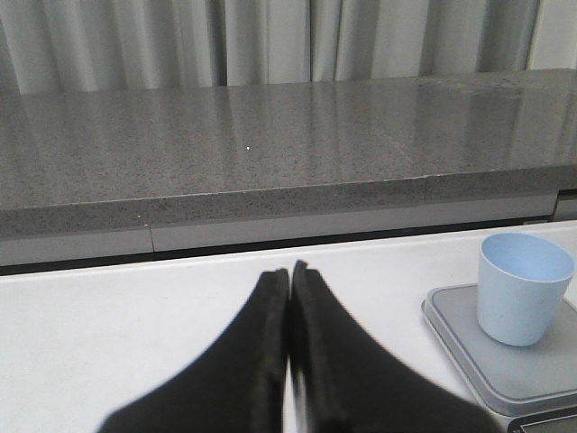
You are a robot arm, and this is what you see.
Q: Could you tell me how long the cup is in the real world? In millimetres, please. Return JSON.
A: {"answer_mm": 99}
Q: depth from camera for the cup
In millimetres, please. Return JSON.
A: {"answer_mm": 355}
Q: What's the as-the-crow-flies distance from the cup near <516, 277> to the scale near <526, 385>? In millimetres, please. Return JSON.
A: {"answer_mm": 92}
